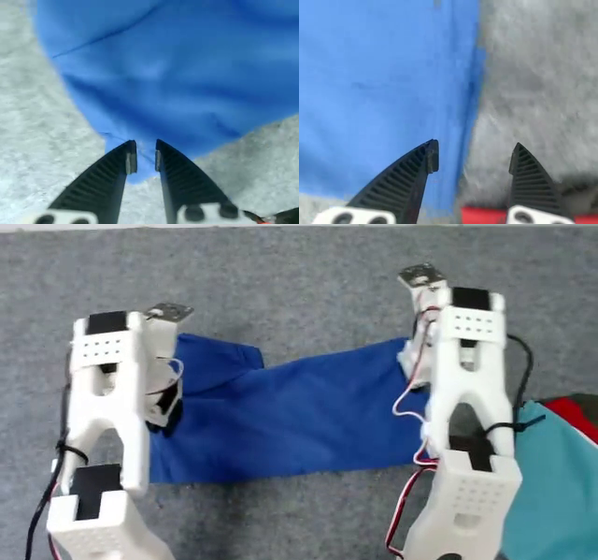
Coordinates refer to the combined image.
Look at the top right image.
| nearer of the point at 501,165 and the blue shirt at 383,84 | The blue shirt at 383,84 |
| measured depth of the point at 501,80 | 147 mm |
| the point at 502,19 camera depth | 132 mm |
| depth reading for the point at 518,45 | 138 mm |
| farther object (the point at 509,43 | the point at 437,184) | The point at 437,184 |
| the point at 503,150 distance from viewpoint | 167 mm |
